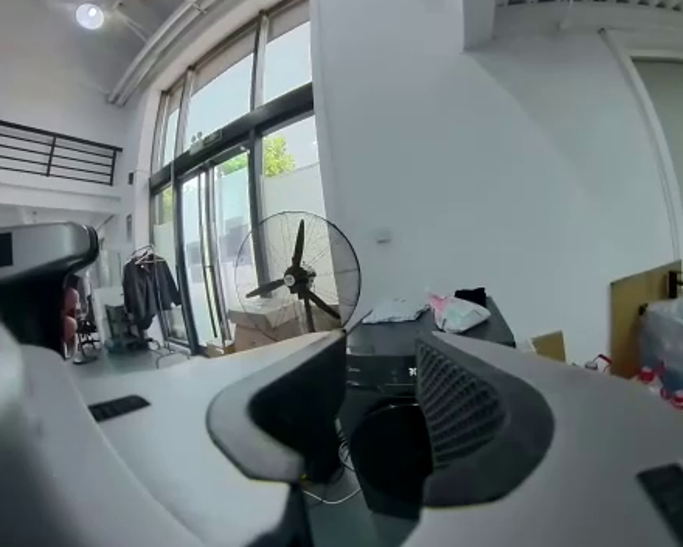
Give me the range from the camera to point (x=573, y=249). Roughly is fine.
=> 1.0 m.
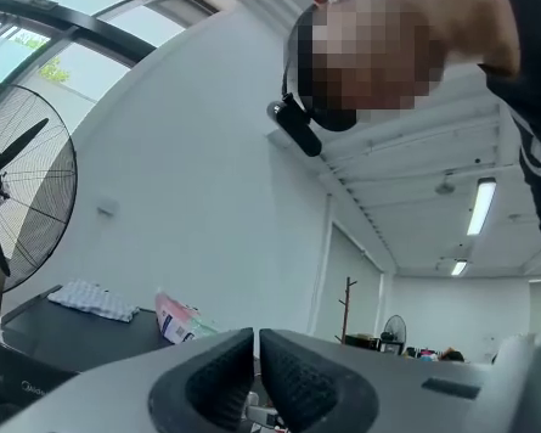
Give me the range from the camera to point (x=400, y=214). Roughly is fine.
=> 2.8 m.
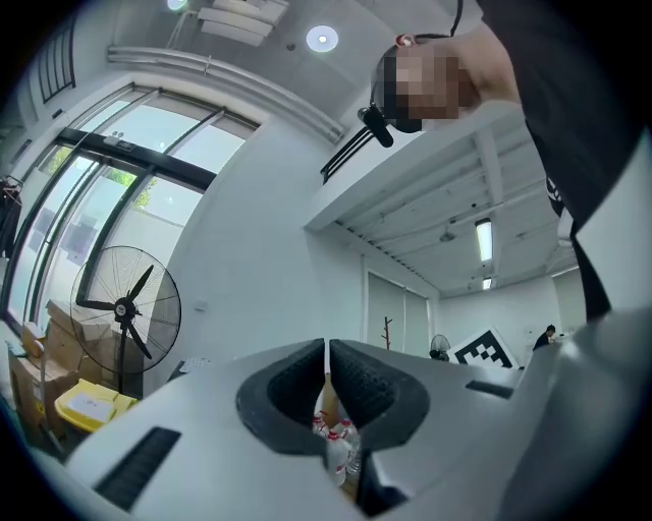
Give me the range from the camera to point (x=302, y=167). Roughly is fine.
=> 2.3 m.
